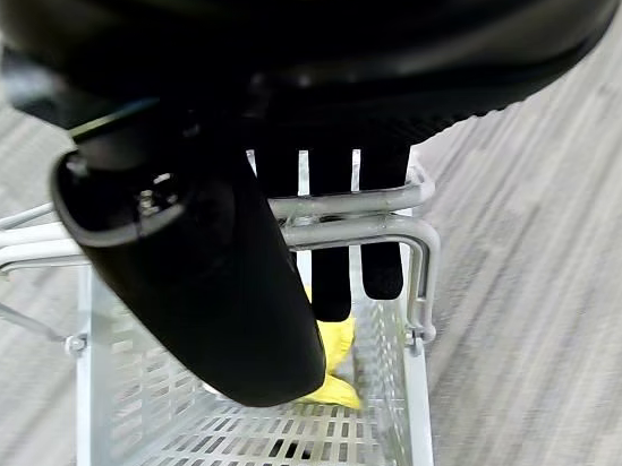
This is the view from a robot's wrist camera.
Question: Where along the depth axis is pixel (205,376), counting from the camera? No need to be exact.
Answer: 0.08 m

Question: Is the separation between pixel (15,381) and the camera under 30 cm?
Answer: No

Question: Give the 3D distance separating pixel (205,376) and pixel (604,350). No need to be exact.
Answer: 0.70 m

